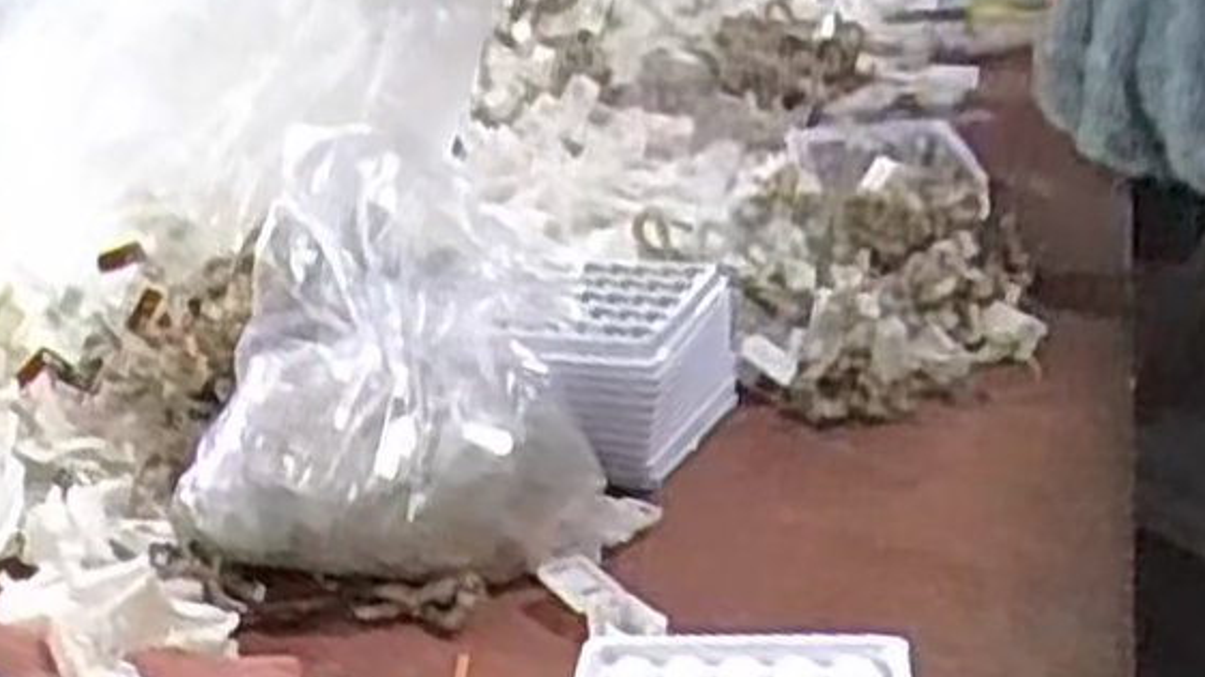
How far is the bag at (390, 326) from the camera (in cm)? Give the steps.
Edge pixels: (376, 133), (376, 578)
True size ≈ 16.4 cm
Size in pixels = 578 - 133 = 445 px
Focal length ≈ 1680 px
Depth = focal length × true size / size in pixels = 1680 × 16.4 / 445 = 61.9 cm
